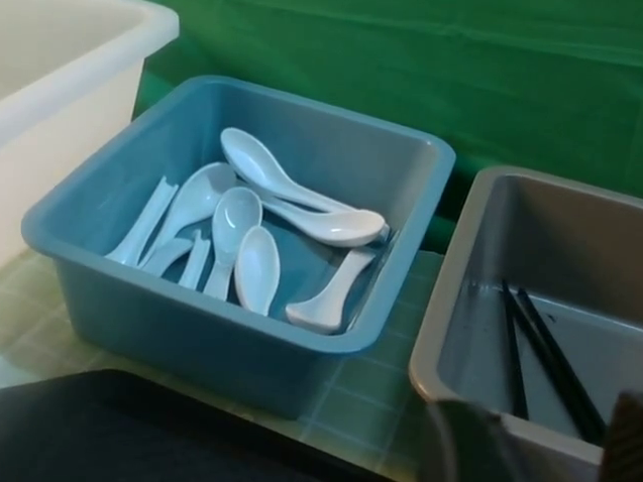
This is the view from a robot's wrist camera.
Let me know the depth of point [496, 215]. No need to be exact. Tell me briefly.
The estimated depth of point [496, 215] from the camera is 67 cm.
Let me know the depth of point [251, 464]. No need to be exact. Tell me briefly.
The estimated depth of point [251, 464] from the camera is 51 cm.
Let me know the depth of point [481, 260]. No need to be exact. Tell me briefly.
The estimated depth of point [481, 260] from the camera is 67 cm.
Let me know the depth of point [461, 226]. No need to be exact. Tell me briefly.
The estimated depth of point [461, 226] from the camera is 61 cm.
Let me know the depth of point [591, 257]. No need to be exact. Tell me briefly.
The estimated depth of point [591, 257] from the camera is 68 cm.
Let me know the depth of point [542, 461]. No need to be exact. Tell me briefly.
The estimated depth of point [542, 461] from the camera is 46 cm.
